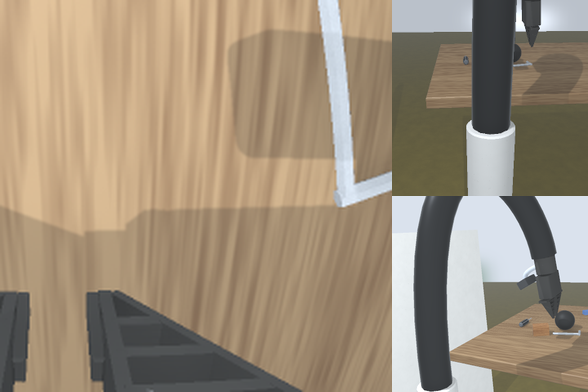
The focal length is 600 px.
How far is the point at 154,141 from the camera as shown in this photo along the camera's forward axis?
7.90 inches

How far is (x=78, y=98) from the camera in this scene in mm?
186

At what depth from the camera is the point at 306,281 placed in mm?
251

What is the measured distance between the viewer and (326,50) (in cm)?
19.9

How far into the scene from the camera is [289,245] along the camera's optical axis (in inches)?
9.39

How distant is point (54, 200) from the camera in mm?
200

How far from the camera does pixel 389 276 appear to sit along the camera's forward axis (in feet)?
0.869

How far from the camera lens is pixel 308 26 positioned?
0.198m

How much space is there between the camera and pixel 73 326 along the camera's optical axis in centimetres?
22.7

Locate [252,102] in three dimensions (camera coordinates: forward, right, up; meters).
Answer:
(0.205, 0.020, 0.031)
